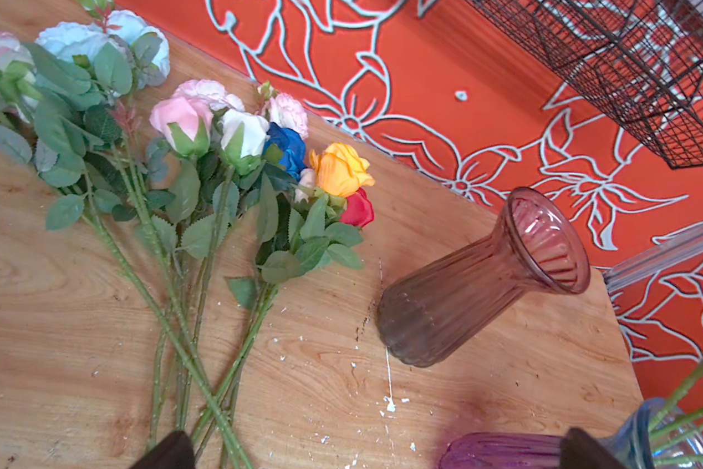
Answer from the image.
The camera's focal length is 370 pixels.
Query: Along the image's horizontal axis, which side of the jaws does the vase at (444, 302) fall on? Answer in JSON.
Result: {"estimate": "right"}
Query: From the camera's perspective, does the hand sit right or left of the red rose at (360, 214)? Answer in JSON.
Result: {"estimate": "right"}
